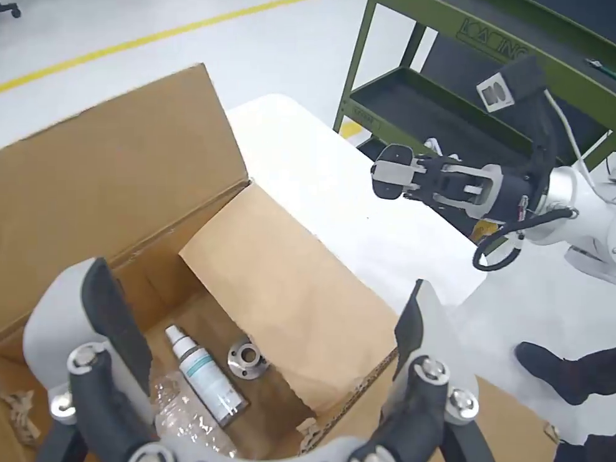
the bottle real width (mm)	39
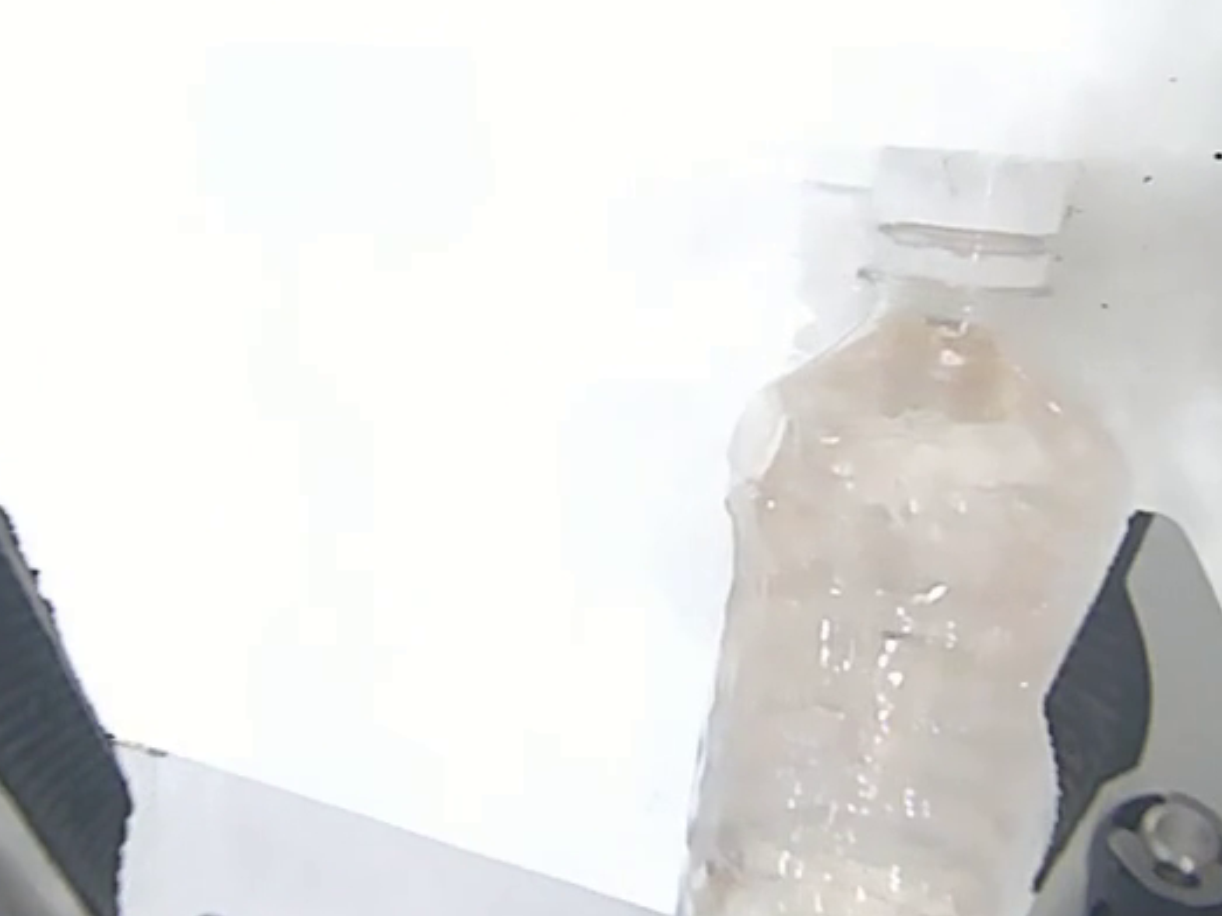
the white plastic cap real width (mm)	20
